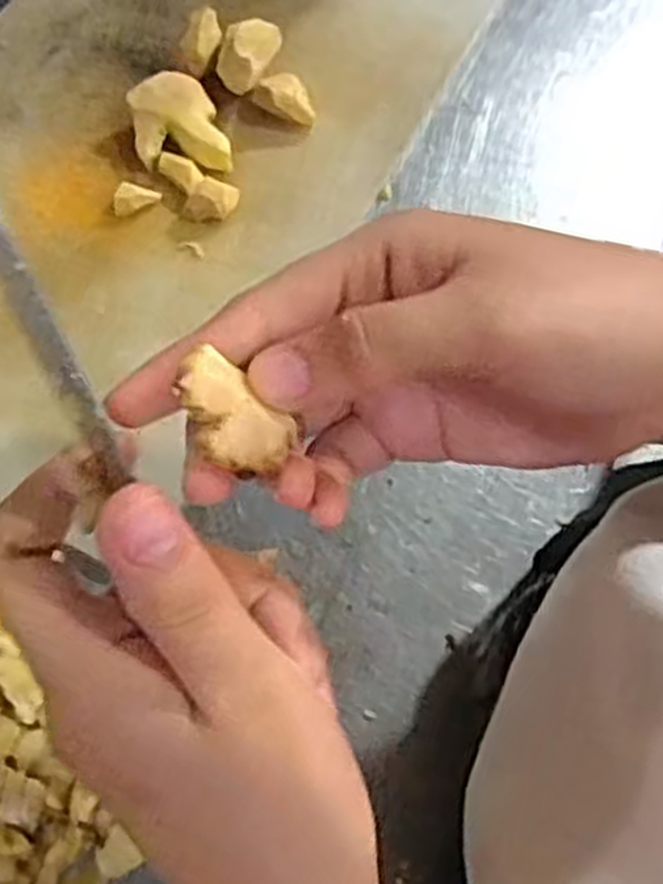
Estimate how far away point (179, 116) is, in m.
0.459
